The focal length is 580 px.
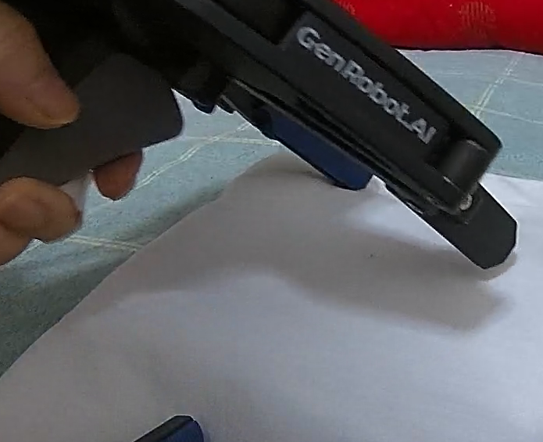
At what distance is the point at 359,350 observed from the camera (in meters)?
0.169

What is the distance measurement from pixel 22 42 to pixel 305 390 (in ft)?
0.388

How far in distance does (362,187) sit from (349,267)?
0.189 feet

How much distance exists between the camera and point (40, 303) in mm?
240

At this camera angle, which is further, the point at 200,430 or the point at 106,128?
the point at 106,128

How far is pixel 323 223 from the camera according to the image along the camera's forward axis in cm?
23.1

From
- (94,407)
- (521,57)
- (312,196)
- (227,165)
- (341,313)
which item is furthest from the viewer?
(521,57)

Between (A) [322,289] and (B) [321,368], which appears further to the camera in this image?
(A) [322,289]

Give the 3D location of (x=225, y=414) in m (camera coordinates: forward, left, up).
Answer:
(0.157, 0.014, -0.053)

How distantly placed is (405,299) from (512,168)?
0.631 ft

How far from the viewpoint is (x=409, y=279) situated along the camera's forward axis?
19.4 centimetres

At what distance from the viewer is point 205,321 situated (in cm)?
19.0

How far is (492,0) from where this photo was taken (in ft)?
2.426

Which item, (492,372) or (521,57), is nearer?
(492,372)

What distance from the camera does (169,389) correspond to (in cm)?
16.7

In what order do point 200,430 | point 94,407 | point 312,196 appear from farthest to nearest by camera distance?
point 312,196 > point 94,407 > point 200,430

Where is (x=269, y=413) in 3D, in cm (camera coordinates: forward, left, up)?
(15.4, 0.2, -5.2)

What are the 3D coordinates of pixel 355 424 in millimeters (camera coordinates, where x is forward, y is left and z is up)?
(146, -21, -53)

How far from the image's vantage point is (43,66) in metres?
0.133

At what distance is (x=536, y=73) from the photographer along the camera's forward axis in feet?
1.983

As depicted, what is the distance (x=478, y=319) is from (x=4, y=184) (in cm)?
14.6

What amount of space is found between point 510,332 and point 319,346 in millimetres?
58

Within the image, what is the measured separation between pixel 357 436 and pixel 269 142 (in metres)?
0.285
